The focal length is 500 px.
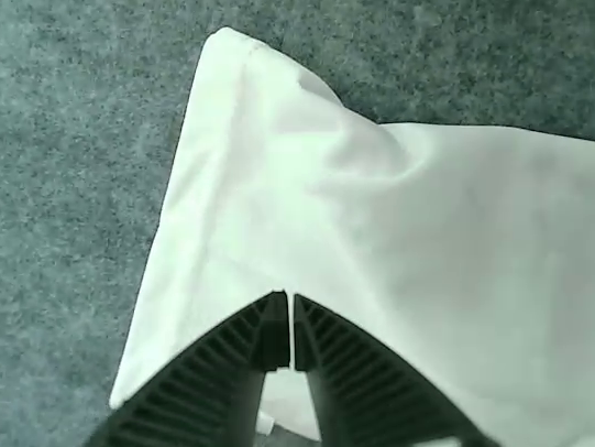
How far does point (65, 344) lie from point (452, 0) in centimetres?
20.1

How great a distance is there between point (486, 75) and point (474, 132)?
23 mm

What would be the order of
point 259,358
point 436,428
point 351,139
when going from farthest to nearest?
point 351,139
point 259,358
point 436,428

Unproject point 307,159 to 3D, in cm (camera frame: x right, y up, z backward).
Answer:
(0.4, 2.4, -18.7)

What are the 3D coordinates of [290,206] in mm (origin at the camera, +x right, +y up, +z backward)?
(-3, 7, -191)

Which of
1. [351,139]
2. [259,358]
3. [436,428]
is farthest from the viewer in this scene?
[351,139]

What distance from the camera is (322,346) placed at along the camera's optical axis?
107 millimetres

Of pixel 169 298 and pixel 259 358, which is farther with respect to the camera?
pixel 169 298

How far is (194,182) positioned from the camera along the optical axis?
0.637 feet

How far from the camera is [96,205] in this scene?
197mm

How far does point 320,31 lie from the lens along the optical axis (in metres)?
0.189

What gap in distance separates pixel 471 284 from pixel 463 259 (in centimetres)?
1.0

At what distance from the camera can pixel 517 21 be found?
0.611 feet

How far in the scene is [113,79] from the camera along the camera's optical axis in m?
0.193

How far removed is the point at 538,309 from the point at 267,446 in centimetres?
12.1

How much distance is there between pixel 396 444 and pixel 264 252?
0.395ft

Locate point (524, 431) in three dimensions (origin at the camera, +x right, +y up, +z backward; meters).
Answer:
(0.090, -0.082, -0.194)

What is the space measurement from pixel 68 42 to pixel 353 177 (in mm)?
120

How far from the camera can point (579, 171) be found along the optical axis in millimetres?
189

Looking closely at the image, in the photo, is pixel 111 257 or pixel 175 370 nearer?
pixel 175 370

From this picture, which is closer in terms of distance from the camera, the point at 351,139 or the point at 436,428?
the point at 436,428

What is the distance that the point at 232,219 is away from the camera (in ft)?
0.638

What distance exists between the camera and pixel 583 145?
0.188 metres
